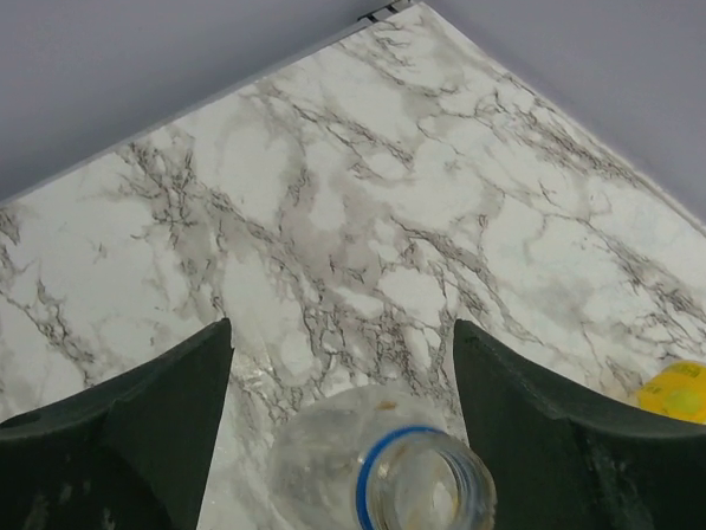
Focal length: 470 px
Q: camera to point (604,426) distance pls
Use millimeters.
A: 63 mm
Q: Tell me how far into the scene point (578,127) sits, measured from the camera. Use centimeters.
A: 46.2 cm
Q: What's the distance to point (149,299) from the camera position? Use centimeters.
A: 35.5 cm
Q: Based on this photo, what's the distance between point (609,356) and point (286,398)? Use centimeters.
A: 25.0 cm
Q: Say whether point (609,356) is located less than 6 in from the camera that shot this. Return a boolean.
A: false
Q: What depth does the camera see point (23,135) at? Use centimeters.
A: 39.3 cm
